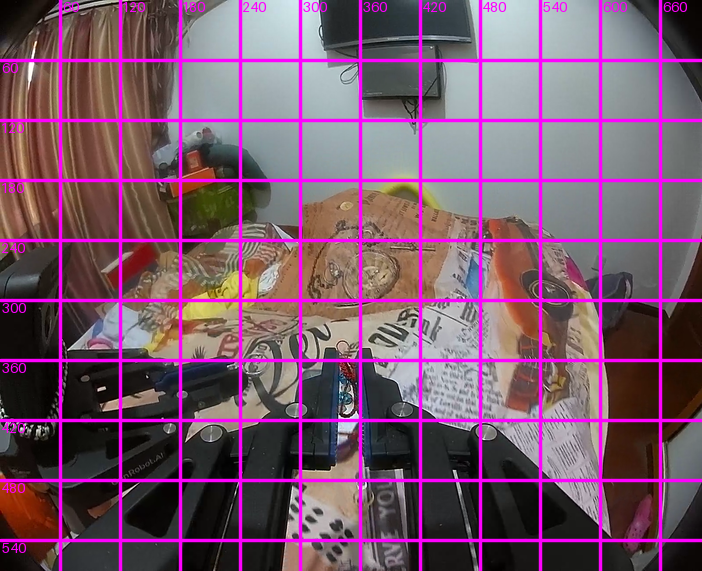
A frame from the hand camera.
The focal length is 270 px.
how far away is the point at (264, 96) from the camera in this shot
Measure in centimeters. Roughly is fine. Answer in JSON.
{"estimate_cm": 129}
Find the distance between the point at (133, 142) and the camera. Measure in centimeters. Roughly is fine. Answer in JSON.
{"estimate_cm": 120}
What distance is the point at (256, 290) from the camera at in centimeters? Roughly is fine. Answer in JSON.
{"estimate_cm": 70}
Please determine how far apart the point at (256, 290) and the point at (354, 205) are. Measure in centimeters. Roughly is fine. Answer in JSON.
{"estimate_cm": 35}
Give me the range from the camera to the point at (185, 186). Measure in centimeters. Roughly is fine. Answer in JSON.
{"estimate_cm": 128}
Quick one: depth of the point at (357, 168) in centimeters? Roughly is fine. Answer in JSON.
{"estimate_cm": 139}
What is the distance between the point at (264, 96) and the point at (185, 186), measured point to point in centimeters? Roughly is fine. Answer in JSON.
{"estimate_cm": 72}
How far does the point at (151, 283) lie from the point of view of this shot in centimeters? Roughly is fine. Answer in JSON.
{"estimate_cm": 81}
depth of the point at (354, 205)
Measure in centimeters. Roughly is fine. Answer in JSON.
{"estimate_cm": 69}
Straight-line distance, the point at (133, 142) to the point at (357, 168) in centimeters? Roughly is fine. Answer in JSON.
{"estimate_cm": 153}
